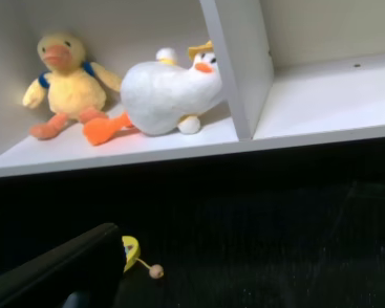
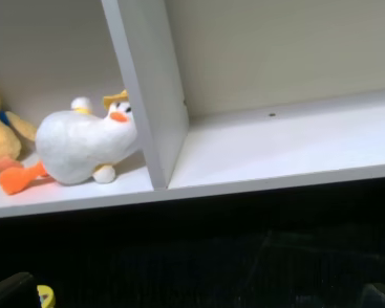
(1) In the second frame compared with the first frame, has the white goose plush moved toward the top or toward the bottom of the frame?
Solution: toward the bottom
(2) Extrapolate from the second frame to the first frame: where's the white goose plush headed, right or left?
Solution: right
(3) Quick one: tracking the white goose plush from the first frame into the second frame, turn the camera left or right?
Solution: left
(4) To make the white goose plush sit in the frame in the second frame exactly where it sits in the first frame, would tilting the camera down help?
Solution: yes
